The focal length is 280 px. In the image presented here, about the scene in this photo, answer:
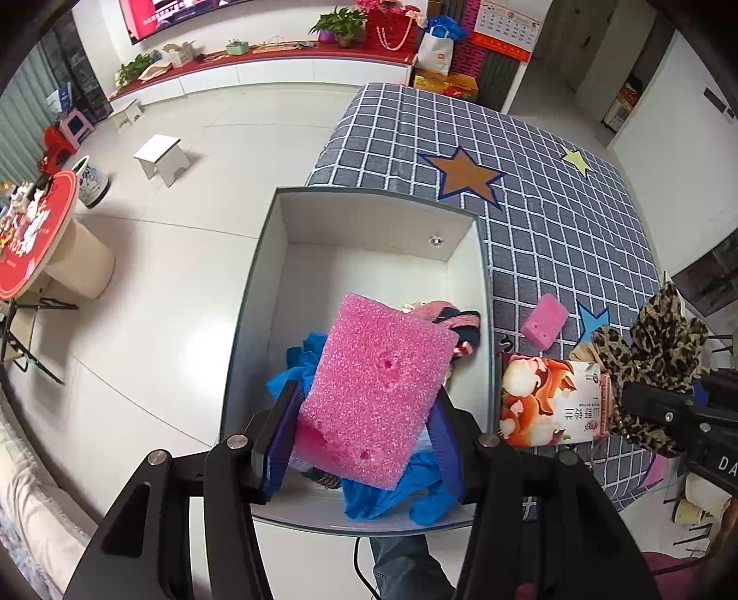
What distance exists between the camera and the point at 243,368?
8.00 inches

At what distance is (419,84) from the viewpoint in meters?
1.14

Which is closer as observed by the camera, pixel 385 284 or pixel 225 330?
pixel 385 284

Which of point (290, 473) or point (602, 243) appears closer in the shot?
point (290, 473)

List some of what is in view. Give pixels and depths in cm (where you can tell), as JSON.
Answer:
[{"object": "large pink sponge", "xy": [378, 393], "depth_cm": 10.2}, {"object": "open grey box", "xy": [369, 216], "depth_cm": 27.1}, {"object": "round red-topped table", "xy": [42, 232]}]

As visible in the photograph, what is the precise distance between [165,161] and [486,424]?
154.7cm

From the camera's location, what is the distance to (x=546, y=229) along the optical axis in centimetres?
36.2

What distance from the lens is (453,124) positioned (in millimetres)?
439

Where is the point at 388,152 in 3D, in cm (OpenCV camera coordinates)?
(3.8, -24.8, 38.5)

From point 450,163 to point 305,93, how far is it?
4.617ft

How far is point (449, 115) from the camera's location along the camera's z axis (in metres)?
0.45

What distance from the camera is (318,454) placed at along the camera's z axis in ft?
0.33

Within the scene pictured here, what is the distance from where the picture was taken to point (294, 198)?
246 mm

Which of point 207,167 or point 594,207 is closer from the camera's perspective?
point 594,207

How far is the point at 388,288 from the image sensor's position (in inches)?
12.31

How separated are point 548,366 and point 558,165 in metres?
0.47

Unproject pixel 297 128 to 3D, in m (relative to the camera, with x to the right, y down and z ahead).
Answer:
(-0.324, -0.916, 1.158)

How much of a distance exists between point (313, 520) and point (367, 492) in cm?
4.7
